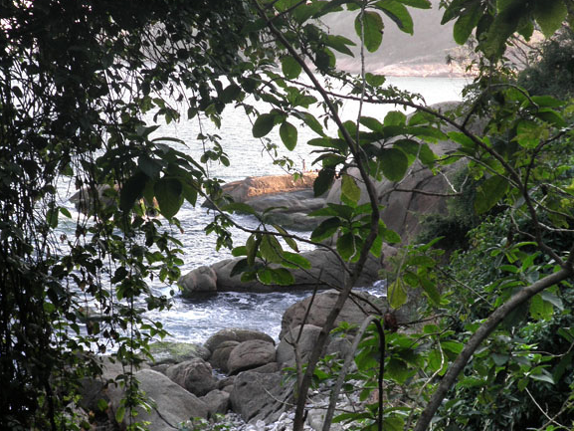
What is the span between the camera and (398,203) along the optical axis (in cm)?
1181

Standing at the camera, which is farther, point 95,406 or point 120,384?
point 95,406

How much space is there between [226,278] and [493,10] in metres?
9.50

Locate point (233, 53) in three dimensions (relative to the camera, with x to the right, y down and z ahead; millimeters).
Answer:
(-203, -611, 2146)

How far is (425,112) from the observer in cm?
119

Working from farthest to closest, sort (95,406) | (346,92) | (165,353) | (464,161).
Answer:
(464,161) → (165,353) → (95,406) → (346,92)

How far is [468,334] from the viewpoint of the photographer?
2.75 metres

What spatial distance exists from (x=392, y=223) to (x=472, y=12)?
10.8 m

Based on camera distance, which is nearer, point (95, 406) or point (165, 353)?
point (95, 406)

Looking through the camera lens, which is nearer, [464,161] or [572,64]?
[572,64]

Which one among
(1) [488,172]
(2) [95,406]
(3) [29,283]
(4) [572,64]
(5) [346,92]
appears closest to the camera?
(4) [572,64]

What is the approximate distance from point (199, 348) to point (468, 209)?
163 inches

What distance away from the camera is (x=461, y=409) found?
6.70 feet

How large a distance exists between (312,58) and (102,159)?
779mm

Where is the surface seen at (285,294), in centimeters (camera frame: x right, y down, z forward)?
(-4, 143, 1029)

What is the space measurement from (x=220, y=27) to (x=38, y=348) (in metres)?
1.30

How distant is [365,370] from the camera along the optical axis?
4.66ft

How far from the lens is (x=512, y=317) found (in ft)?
3.81

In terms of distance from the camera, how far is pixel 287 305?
9.76 metres

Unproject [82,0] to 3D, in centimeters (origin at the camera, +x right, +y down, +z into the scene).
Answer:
(-67, -70, 184)

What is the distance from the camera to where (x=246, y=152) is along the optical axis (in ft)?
65.9

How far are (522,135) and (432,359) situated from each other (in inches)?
21.8

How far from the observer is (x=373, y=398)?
385 centimetres
